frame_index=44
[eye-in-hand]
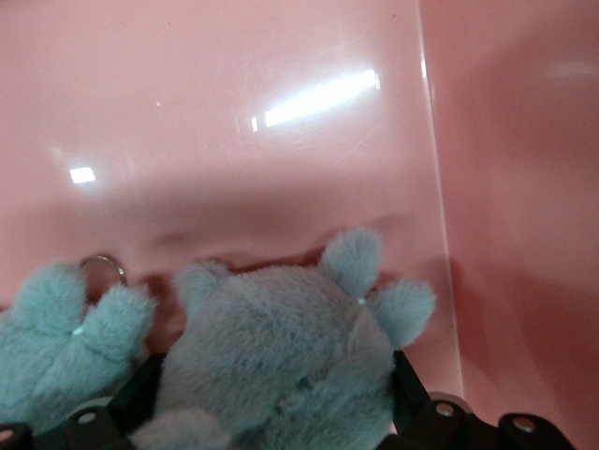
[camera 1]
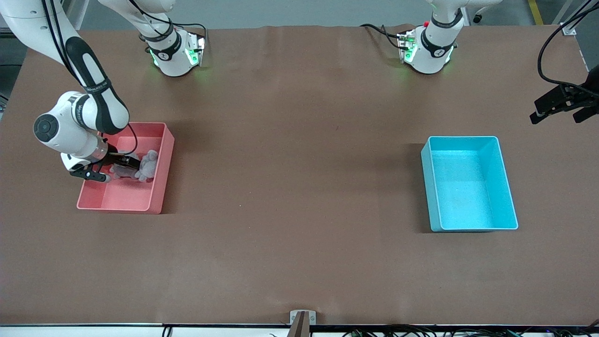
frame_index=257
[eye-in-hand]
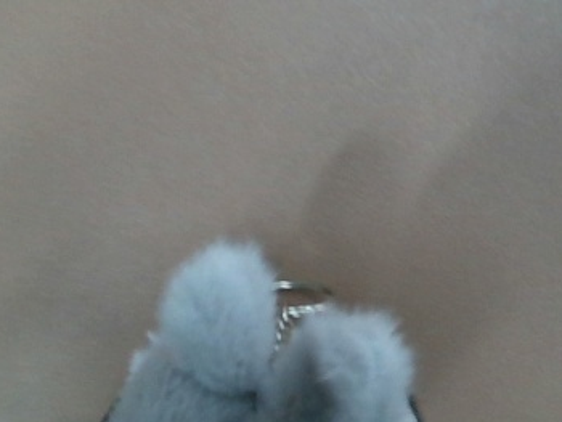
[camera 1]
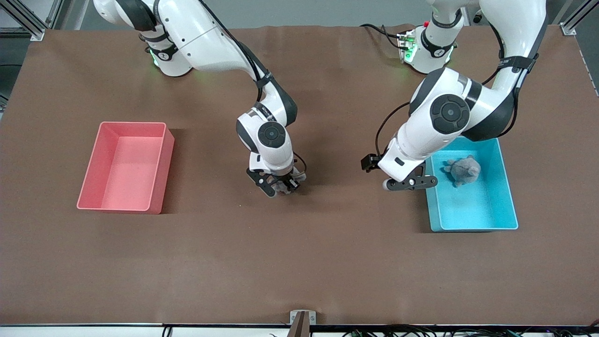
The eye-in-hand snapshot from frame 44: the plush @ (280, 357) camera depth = 0.117 meters
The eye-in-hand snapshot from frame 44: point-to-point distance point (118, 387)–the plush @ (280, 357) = 0.062 meters
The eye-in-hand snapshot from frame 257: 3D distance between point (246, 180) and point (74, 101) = 0.048 meters
